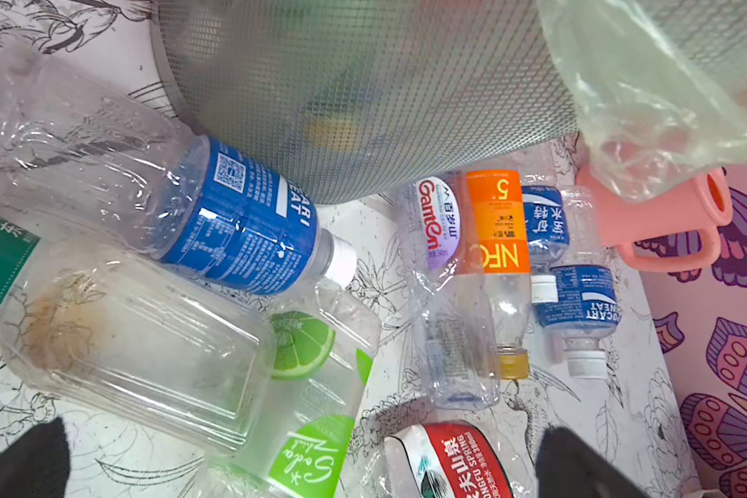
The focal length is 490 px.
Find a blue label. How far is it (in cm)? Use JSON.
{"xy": [248, 236], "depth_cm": 23.9}
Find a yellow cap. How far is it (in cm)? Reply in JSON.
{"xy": [513, 360], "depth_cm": 36.3}
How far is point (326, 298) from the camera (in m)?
0.277
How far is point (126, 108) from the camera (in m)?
0.284
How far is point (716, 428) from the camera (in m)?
0.592
